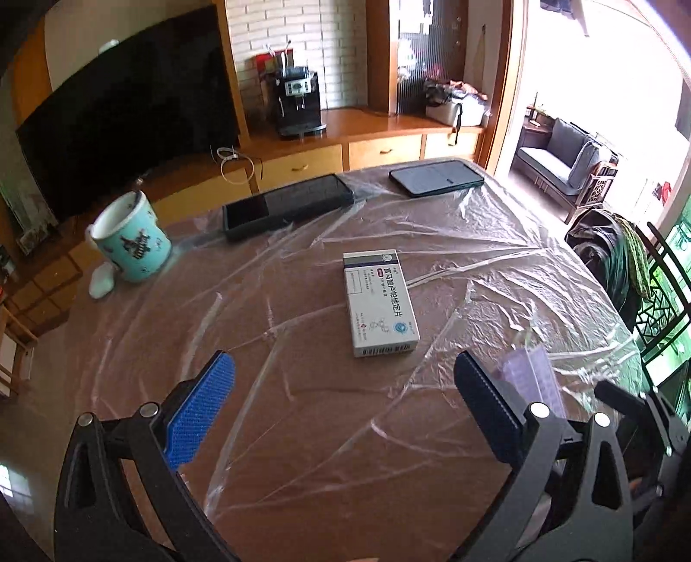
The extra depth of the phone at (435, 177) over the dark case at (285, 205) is 1.9 in.
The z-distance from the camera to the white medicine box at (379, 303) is 8.1 in.
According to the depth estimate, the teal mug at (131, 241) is 8.4 in from the camera.
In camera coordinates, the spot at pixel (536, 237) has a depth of 10.8 in.
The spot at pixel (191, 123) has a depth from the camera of 37.2 in.
